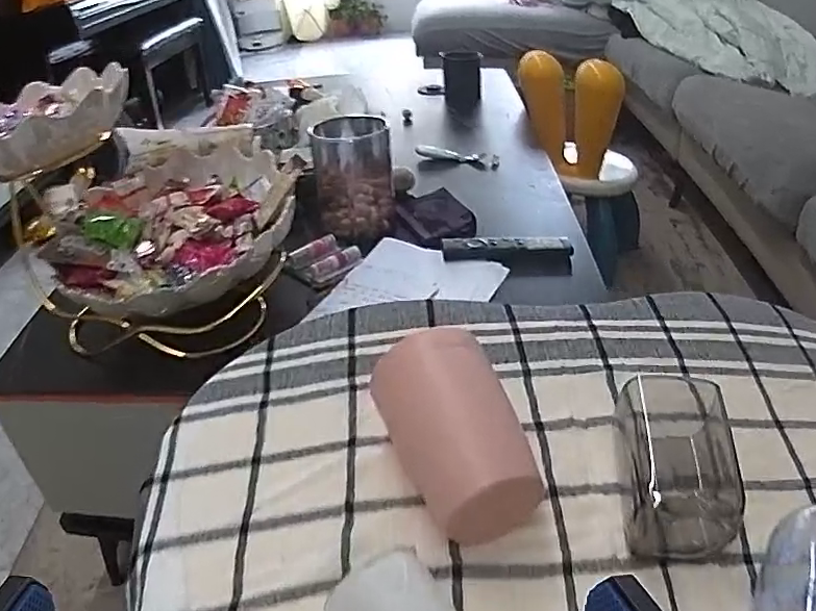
**Question:** The white cup @ (388, 606) or the pink cup @ (458, 437): which is wider in real life?
A: the pink cup
B: the white cup
**Answer:** A: the pink cup

**Question:** where is the pink cup @ (458, 437) relative to the white cup @ (388, 606) in camera left/right, up/down, forward/back terms?
A: right 4.0 centimeters, up 7.1 centimeters, forward 5.0 centimeters
B: left 4.0 centimeters, down 7.1 centimeters, forward 5.0 centimeters
C: right 4.0 centimeters, down 7.1 centimeters, forward 5.0 centimeters
D: left 4.0 centimeters, up 7.1 centimeters, forward 5.0 centimeters
**Answer:** A: right 4.0 centimeters, up 7.1 centimeters, forward 5.0 centimeters

